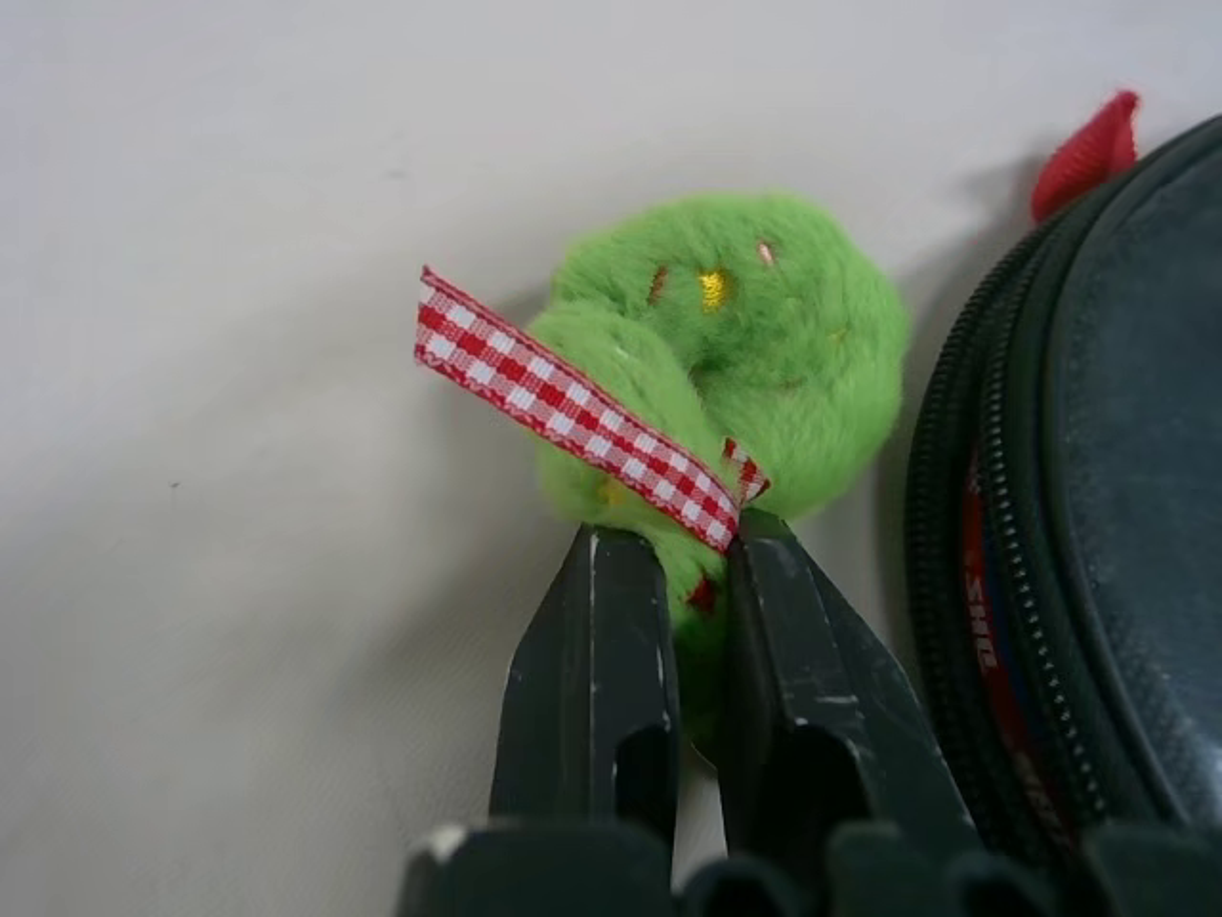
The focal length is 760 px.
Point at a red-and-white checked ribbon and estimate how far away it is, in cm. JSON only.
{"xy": [464, 339], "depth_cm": 7.5}
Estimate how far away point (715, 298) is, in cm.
9.8
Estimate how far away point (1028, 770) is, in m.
0.09
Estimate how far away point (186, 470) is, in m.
0.11
